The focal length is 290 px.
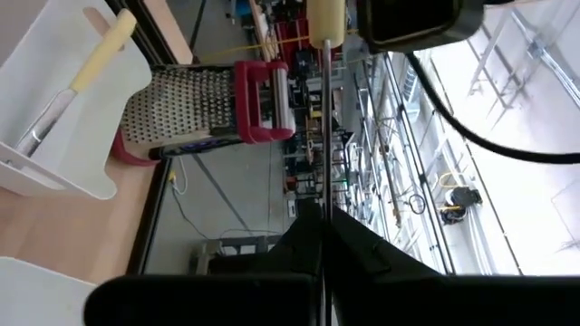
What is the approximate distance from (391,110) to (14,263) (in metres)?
5.12

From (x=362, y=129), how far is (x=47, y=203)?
495.4 cm

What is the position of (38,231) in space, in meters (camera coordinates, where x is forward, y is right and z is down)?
(0.300, -0.262, 0.069)

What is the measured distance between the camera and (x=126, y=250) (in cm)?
42.6

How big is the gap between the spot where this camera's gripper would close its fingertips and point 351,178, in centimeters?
499.7

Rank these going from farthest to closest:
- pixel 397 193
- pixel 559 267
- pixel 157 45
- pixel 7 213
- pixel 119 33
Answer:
pixel 397 193 > pixel 559 267 > pixel 157 45 > pixel 119 33 > pixel 7 213

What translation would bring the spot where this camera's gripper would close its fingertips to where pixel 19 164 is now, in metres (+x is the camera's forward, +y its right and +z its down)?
(0.113, -0.219, -0.019)

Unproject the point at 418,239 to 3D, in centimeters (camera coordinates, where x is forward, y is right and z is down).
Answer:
(441.3, 192.6, 113.3)

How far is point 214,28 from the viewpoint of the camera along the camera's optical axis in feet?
11.77

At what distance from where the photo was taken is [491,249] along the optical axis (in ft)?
10.98

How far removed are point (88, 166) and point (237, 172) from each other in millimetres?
3722

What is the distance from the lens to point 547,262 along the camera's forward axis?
2.70 m

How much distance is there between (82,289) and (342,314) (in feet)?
0.90

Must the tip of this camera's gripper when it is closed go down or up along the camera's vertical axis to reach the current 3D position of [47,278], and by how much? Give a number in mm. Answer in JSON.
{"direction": "down", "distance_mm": 70}

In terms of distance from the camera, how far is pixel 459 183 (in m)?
3.83

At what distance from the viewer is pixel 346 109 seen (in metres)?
5.08

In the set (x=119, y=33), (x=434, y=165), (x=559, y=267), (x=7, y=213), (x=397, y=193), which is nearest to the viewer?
(x=7, y=213)

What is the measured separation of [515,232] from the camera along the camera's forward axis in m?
3.03

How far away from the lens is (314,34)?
9.7cm

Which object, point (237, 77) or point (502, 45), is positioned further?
point (502, 45)

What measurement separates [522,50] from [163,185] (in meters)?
3.68

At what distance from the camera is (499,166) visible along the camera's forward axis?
10.544 feet

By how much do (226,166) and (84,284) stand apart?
3377 millimetres

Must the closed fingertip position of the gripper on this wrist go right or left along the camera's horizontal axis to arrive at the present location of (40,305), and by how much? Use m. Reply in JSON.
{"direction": "left", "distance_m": 0.208}

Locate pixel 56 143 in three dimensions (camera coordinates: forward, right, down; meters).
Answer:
(0.322, -0.261, -0.024)
